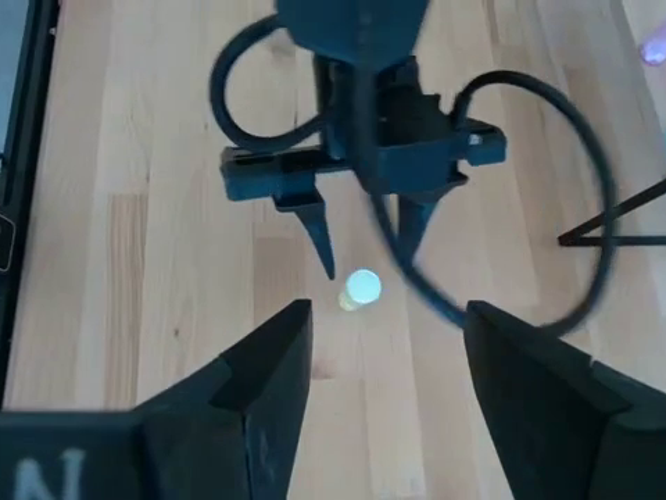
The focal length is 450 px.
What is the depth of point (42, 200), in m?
0.40
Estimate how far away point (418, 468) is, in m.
0.39
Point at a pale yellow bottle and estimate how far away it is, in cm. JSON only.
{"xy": [362, 290], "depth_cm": 36.1}
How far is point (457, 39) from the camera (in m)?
0.54
